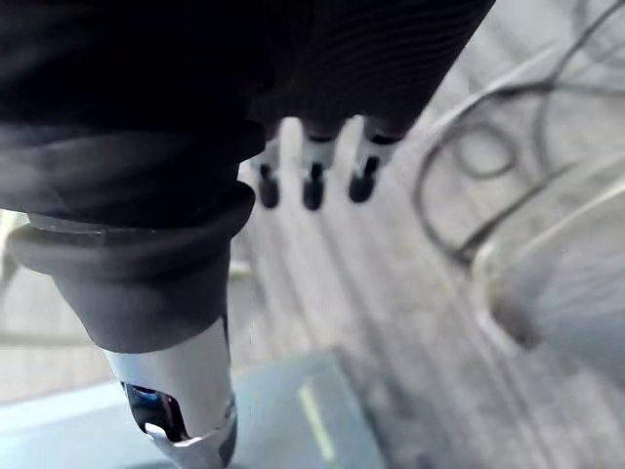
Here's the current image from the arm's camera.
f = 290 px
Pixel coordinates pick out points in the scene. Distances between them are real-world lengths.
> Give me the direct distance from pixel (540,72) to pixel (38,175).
about 60.7cm
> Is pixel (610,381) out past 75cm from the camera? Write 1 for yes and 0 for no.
0
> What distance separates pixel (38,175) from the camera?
about 3.9cm
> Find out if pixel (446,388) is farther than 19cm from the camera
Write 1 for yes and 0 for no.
1
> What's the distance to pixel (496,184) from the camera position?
about 45.9cm
